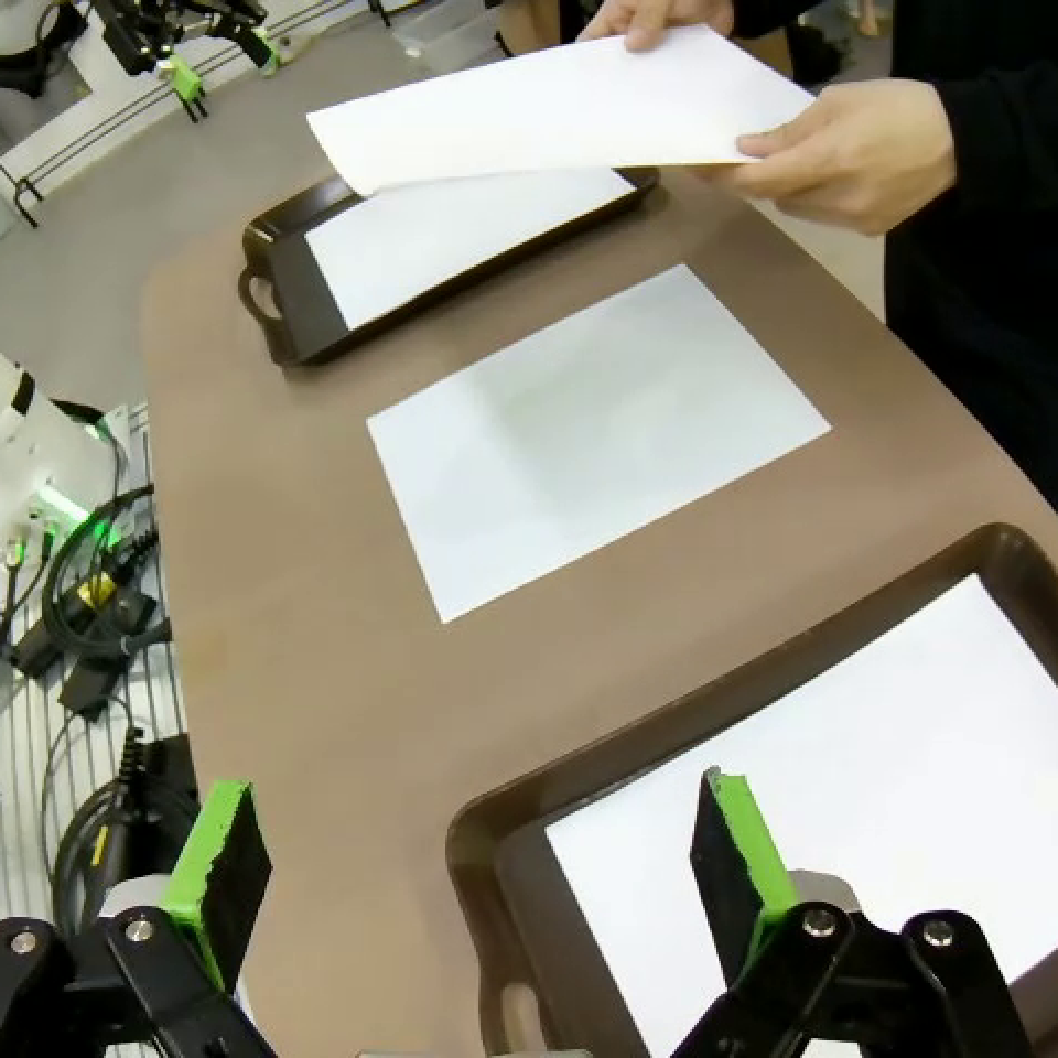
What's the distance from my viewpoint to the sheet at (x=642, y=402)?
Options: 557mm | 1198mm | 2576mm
557mm
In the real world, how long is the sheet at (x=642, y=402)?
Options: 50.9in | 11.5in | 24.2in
11.5in
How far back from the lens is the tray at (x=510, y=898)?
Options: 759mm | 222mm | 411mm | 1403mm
411mm
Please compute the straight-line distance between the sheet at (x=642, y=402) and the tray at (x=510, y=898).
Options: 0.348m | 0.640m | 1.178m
0.348m
